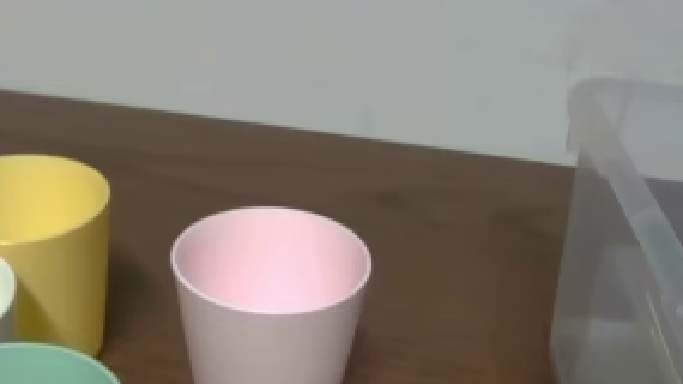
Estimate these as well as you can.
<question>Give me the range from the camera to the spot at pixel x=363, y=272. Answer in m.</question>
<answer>Maybe 0.300 m.</answer>
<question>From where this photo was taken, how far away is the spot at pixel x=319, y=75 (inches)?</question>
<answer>It's about 24.1 in away.</answer>
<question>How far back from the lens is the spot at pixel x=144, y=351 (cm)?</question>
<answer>Its depth is about 38.0 cm.</answer>
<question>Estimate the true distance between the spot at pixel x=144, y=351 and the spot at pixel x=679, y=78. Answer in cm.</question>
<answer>42.2 cm or so.</answer>
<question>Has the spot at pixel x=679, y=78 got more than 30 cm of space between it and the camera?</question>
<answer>yes</answer>
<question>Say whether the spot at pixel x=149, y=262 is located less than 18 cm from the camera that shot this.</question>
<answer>no</answer>
